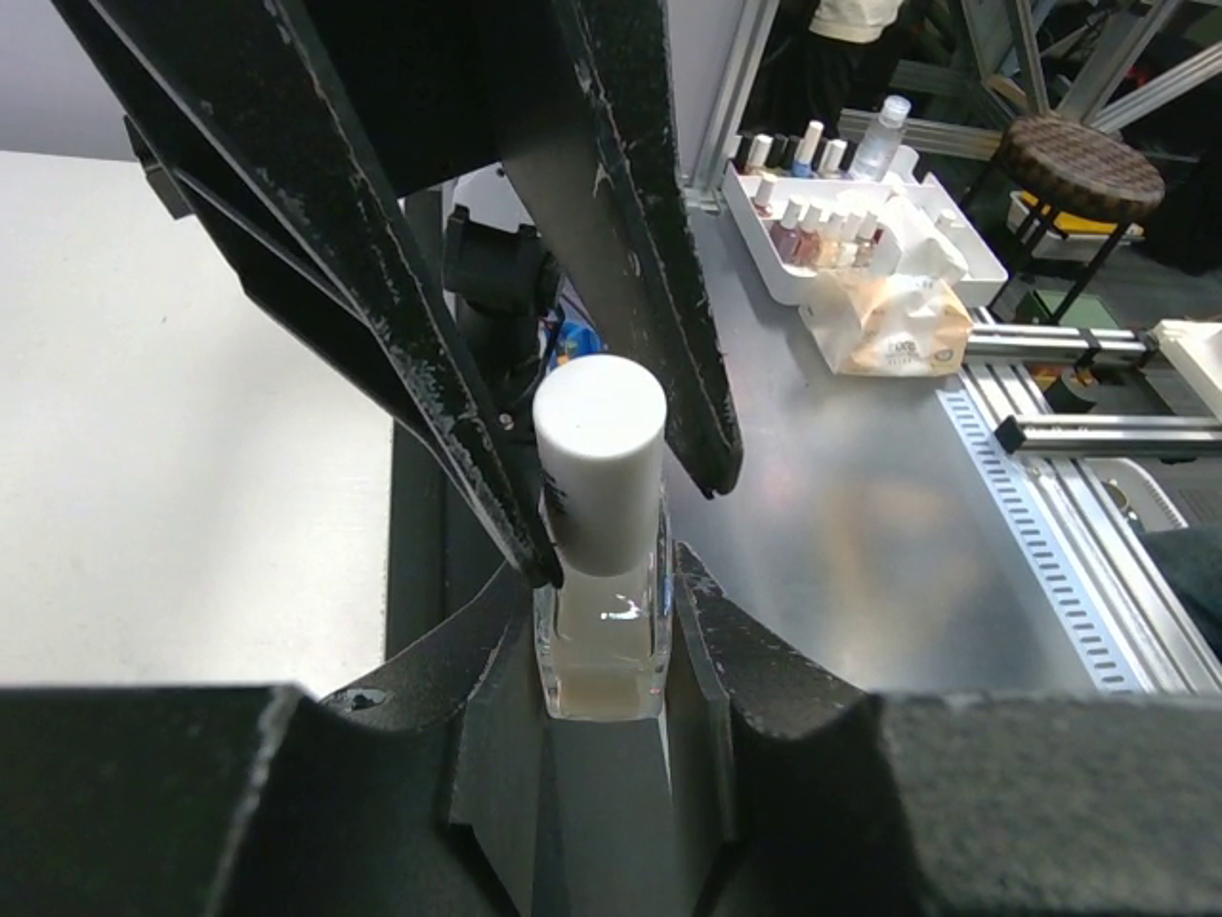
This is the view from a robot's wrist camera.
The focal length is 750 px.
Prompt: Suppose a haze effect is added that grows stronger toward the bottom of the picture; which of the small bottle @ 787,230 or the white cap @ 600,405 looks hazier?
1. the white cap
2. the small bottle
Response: 1.

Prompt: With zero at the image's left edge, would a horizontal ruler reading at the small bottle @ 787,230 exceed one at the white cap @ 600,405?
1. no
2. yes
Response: 2.

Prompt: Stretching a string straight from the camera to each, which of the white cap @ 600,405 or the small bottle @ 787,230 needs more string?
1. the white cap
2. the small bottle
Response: 2.

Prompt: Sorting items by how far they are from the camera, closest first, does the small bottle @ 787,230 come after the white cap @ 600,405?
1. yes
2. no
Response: 1.

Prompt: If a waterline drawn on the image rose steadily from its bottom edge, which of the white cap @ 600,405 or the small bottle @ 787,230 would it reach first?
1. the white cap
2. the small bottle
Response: 1.

